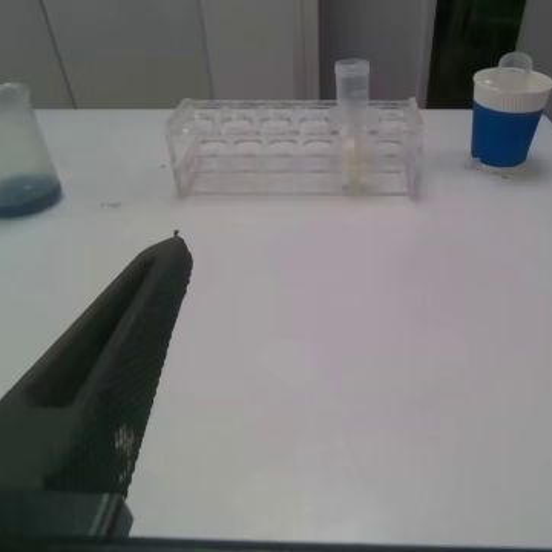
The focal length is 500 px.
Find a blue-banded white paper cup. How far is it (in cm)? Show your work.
Position in the image: (514, 91)
Edge pixels: (509, 165), (514, 69)
Span in the image = √((514 − 509)² + (165 − 69)²) = 96 px
True span ≈ 9.4 cm
Depth = focal length × true span ÷ span in the image = 500 × 9.4 ÷ 96 = 49.0 cm
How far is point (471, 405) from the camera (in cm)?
30.1
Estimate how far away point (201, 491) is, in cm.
26.1
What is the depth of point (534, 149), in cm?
57.6
